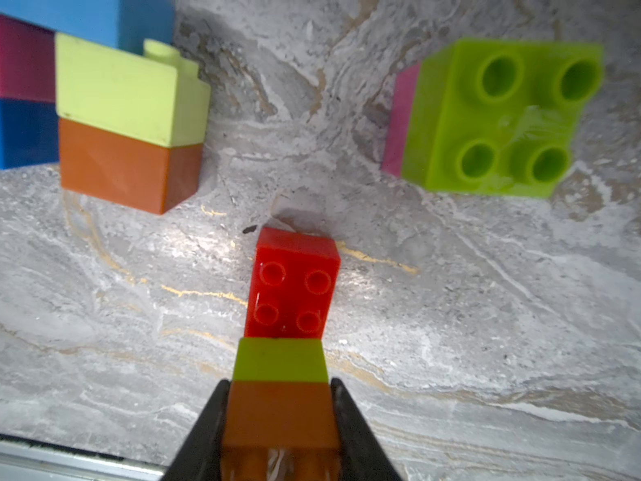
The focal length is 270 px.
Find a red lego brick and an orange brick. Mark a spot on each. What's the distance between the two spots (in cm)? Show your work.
Red lego brick: at (298, 260), depth ≈ 9.4 cm
Orange brick: at (124, 170), depth ≈ 7.7 cm
Gap across the image ≈ 5.6 cm
Depth gap = 9.4 − 7.7 = 1.7 cm
Distance = √(gap across the image² + depth gap²) = √(5.6² + 1.7²) = 5.9 cm
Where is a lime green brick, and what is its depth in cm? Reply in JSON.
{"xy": [502, 95], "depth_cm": 5.8}
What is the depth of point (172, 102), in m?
0.071
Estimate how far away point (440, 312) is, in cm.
12.3
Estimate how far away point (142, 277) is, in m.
0.122
